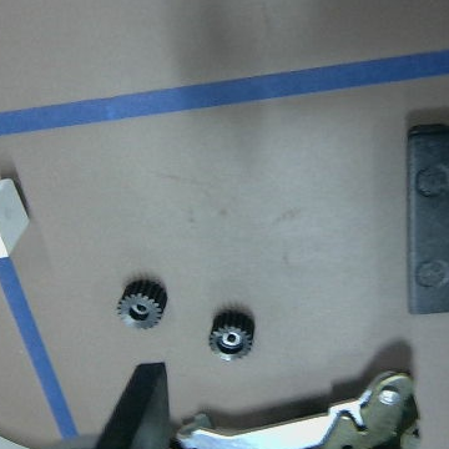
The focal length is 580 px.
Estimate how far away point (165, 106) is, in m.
0.238
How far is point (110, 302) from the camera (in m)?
0.280
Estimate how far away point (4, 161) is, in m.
0.251
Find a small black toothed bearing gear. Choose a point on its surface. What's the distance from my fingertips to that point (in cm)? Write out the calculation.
Where the fingertips would meet: pixel (328, 376), depth ≈ 16.0 cm
Small black toothed bearing gear: pixel (232, 334), depth ≈ 27.9 cm
Forward = object depth − fingertip depth = 27.9 − 16.0 = 11.9 cm
Right of the fingertips ≈ -3.7 cm
Down from the fingertips ≈ 2.2 cm
Straight-line distance = √(forward² + right² + down²) = √(11.9² + (-3.7)² + 2.2²) = 12.7 cm
